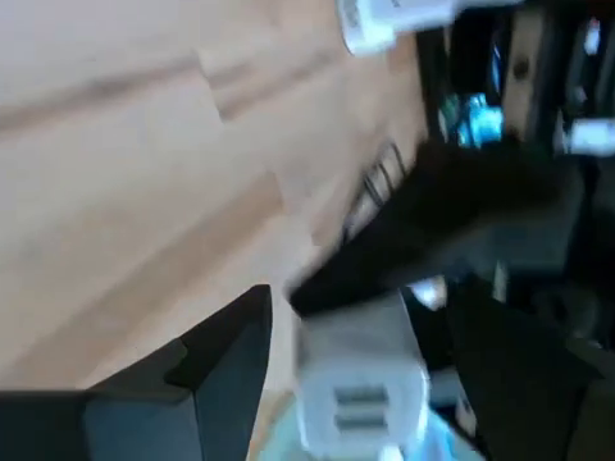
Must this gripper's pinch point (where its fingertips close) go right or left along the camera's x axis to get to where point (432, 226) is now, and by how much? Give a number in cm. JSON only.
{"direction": "right", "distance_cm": 2.0}

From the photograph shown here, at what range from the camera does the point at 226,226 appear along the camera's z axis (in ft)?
0.88

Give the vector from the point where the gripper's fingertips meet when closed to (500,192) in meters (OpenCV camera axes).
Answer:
(0.039, -0.030, 0.005)

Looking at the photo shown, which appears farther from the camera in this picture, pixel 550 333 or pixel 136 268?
pixel 136 268

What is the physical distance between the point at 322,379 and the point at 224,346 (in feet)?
0.11

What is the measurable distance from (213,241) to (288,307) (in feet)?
0.33

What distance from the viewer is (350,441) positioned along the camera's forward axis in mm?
101

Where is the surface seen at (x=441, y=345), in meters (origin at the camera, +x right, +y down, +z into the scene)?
(0.046, 0.039, 0.139)

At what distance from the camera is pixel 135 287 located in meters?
0.21

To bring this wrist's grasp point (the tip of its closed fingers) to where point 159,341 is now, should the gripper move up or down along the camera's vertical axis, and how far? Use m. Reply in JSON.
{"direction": "down", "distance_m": 0.041}

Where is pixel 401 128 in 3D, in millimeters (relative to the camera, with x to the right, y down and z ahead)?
(118, -127, 514)

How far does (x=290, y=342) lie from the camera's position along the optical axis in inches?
13.12

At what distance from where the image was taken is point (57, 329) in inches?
7.23

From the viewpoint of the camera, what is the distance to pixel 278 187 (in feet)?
1.02

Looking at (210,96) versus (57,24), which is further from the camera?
(210,96)

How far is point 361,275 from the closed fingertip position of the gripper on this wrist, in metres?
0.007

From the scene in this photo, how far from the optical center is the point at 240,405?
0.08m

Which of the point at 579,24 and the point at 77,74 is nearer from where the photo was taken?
the point at 579,24

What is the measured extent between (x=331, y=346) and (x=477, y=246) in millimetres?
51

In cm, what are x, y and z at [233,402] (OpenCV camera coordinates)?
(-1.3, 3.0, 7.3)

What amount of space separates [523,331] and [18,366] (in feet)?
0.62

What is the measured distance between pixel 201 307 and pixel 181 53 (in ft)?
0.48

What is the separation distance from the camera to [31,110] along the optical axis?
6.75 inches

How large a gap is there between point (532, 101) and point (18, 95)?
0.19m

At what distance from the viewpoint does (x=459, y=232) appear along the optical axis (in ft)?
0.37

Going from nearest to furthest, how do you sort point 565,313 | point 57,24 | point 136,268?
point 565,313, point 57,24, point 136,268

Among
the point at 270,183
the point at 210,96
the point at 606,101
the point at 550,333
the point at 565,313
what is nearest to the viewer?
the point at 550,333
